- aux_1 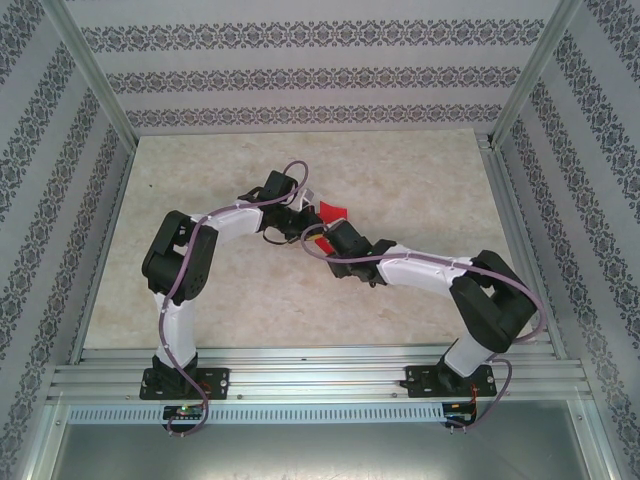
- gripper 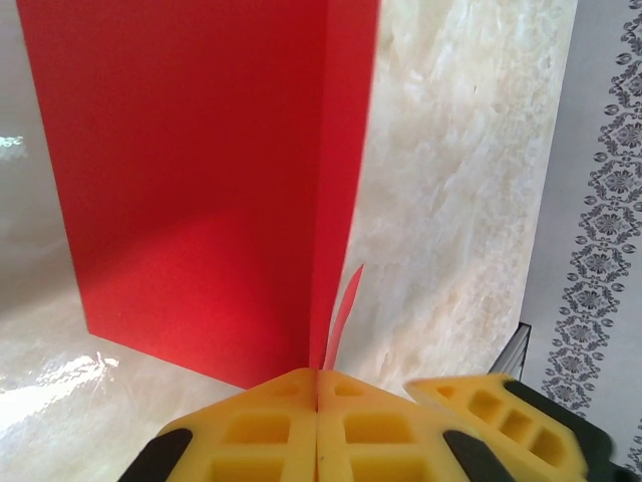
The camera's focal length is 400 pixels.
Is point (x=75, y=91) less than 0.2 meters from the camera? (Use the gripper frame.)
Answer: yes
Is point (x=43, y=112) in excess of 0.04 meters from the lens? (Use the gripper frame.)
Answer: yes
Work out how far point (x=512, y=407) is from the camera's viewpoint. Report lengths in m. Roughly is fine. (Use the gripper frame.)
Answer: 0.13 meters
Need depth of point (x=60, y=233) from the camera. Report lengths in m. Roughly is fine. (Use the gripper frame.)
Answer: 0.10 meters
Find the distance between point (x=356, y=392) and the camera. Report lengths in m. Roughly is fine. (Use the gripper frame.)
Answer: 0.08 meters
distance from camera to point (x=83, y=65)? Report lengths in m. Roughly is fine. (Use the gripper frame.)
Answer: 0.09 meters
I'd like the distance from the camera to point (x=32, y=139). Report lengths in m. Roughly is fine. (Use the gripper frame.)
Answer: 0.09 meters
